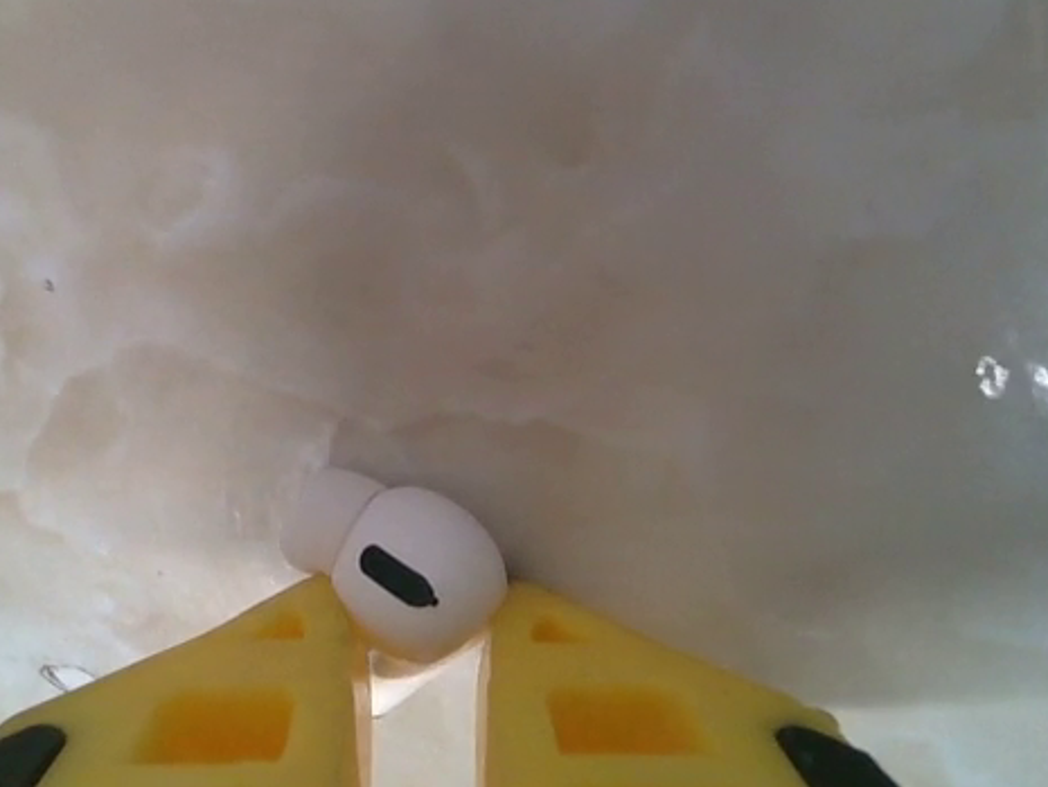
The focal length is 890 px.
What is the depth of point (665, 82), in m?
0.069
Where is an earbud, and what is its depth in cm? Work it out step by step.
Location: (411, 562)
Opposite edges: (315, 473), (476, 634)
Span in pixels = sqrt((476 - 315)**2 + (634 - 473)**2) = 228 px
Physical span ~ 2.3 cm
Depth = focal length * physical span / span in pixels = 890 * 2.3 / 228 = 9.0 cm
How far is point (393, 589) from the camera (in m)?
0.083
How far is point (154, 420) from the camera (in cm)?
9.6
